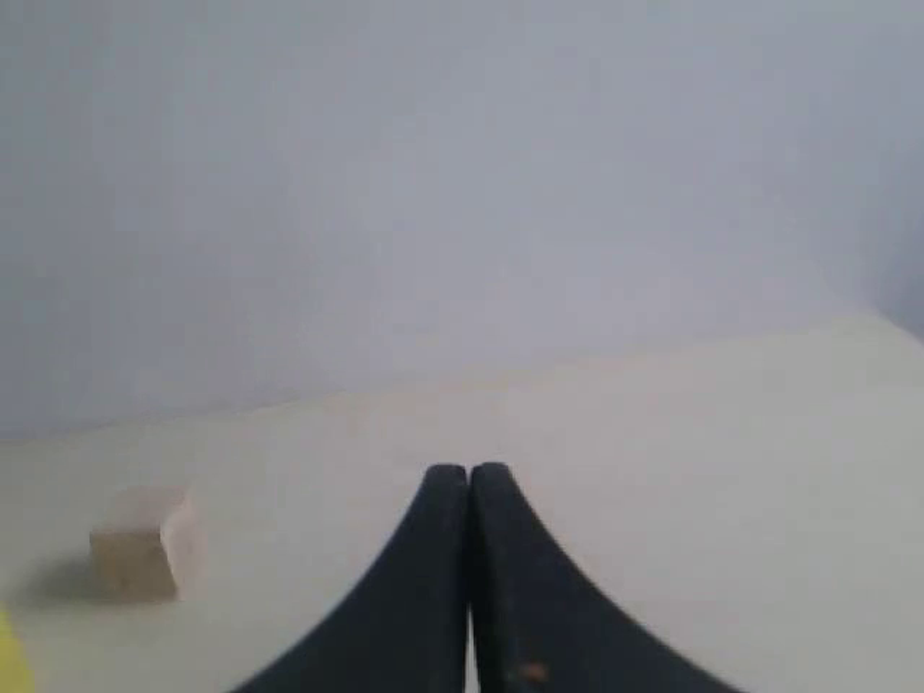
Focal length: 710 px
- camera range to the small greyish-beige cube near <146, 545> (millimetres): 459
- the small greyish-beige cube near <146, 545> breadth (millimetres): 72
